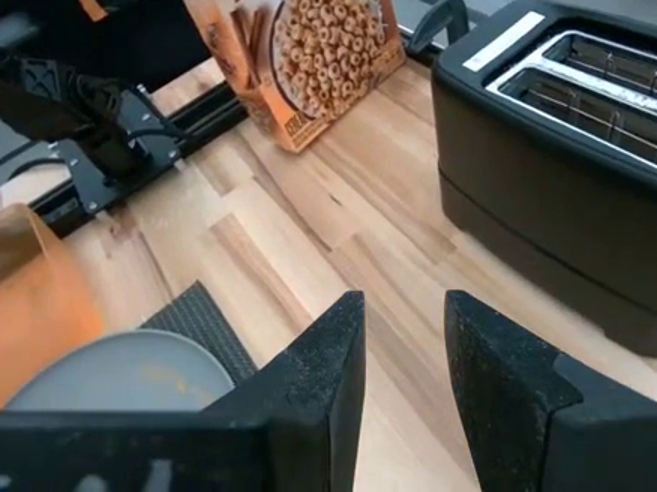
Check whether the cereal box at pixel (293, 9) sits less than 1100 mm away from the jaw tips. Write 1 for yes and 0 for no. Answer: 1
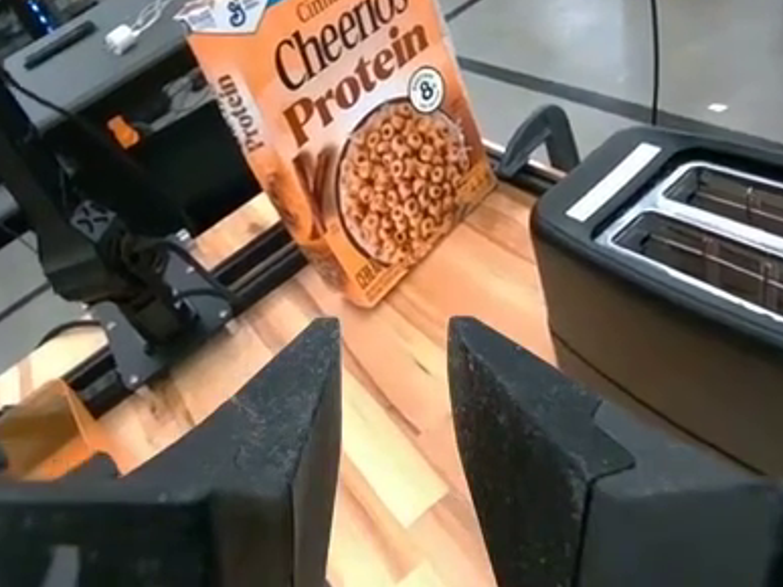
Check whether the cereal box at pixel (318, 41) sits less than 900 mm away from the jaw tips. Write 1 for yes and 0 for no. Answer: 1
